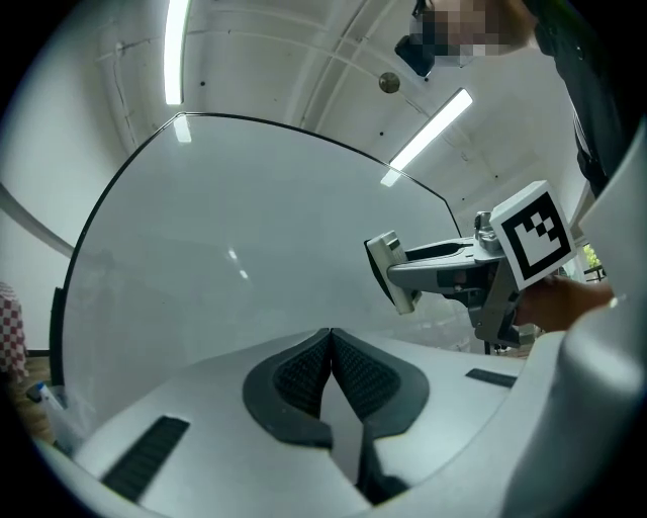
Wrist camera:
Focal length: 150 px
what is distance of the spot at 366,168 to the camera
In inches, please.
18.0 inches
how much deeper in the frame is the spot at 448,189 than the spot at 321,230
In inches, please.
71.8 inches
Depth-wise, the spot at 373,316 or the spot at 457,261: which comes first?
the spot at 457,261
